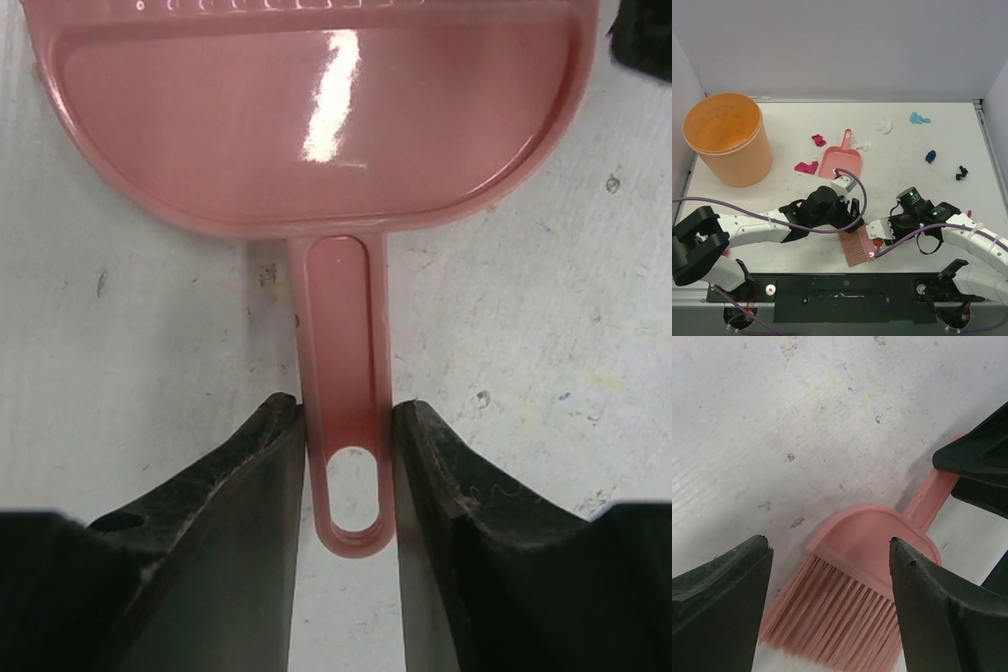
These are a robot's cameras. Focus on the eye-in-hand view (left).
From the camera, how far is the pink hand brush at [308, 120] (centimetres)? It's roughly 13.0 cm from the lens.
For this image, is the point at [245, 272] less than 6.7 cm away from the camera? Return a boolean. false
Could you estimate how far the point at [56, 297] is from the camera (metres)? Approximately 0.155 m.
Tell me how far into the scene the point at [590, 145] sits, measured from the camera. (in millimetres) I'd say 176 mm.
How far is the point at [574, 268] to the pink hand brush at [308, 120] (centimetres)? roughly 10.3 cm
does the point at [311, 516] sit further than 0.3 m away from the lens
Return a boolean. false
